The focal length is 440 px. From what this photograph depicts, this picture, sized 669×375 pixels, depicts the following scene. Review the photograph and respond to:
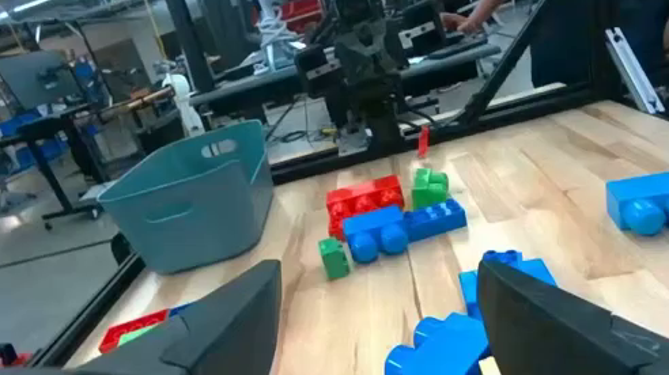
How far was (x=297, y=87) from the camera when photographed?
3.831ft

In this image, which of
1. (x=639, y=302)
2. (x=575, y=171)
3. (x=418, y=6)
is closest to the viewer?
(x=639, y=302)

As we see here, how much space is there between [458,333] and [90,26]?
555.9 cm

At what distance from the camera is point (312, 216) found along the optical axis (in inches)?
23.95

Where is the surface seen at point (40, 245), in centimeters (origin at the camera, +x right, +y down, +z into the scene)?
(-252.1, 49.6, 376.5)

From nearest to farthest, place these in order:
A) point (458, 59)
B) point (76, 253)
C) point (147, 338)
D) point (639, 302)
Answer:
point (147, 338), point (639, 302), point (458, 59), point (76, 253)

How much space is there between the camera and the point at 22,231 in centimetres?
435.3

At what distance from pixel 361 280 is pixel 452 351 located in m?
0.17

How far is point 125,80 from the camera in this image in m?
4.74

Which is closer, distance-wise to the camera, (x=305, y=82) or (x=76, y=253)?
(x=305, y=82)

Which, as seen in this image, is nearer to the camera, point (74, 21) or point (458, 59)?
point (458, 59)

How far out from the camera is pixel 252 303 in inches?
3.22

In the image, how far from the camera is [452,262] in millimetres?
413

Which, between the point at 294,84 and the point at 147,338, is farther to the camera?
the point at 294,84

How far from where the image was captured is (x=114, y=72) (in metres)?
4.58

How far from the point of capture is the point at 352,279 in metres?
0.43

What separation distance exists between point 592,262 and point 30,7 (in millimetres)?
5673

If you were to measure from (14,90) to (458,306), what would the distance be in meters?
4.51

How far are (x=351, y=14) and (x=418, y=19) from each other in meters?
0.09

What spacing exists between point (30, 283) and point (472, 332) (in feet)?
11.74

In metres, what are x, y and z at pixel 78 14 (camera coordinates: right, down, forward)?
(-2.712, -1.833, 4.711)

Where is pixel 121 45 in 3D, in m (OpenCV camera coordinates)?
(-2.280, -1.522, 4.769)

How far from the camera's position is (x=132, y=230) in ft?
1.73
